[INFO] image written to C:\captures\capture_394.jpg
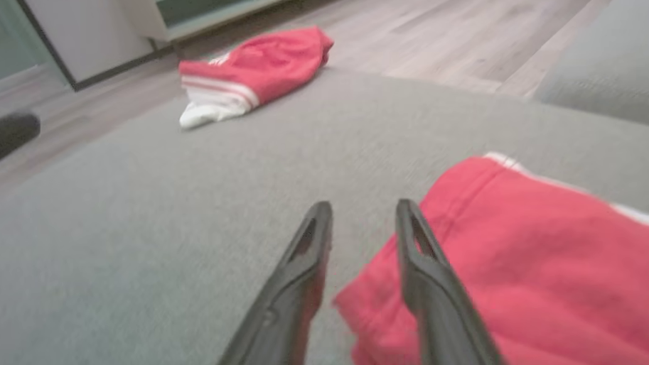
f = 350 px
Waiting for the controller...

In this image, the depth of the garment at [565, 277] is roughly 13 centimeters.
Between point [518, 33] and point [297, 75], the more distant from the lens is point [518, 33].
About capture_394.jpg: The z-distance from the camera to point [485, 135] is 28 centimeters.
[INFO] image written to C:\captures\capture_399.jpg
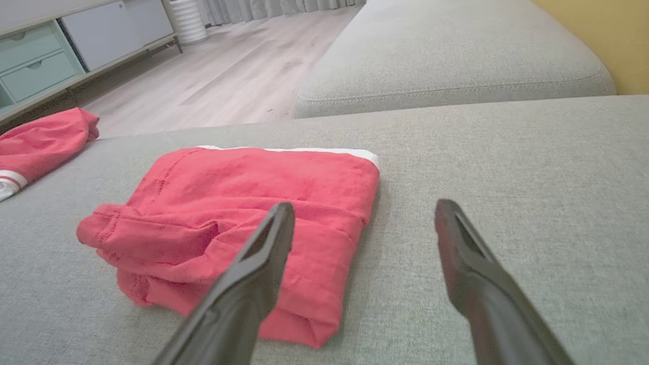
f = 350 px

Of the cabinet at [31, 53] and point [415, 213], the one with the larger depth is the cabinet at [31, 53].
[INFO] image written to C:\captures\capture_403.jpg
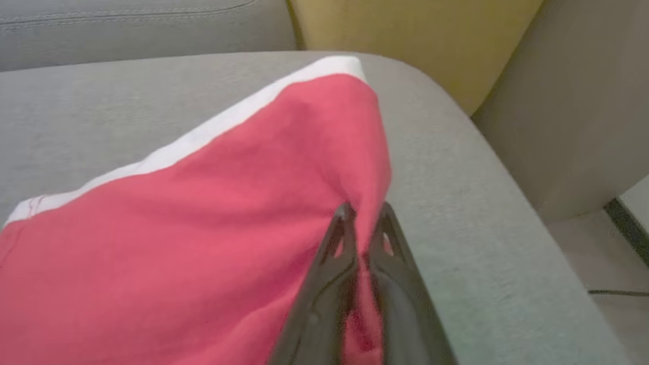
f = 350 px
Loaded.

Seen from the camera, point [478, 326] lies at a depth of 18 centimeters.
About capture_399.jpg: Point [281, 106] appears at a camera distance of 157 centimeters.
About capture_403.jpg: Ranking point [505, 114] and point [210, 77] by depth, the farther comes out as point [505, 114].
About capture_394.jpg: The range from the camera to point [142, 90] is 174 centimeters.
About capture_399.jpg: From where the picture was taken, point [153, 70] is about 267 centimeters away.
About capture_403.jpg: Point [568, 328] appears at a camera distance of 18 centimeters.
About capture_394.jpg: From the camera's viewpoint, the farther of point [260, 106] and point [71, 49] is point [71, 49].
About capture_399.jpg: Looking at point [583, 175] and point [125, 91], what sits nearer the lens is point [583, 175].
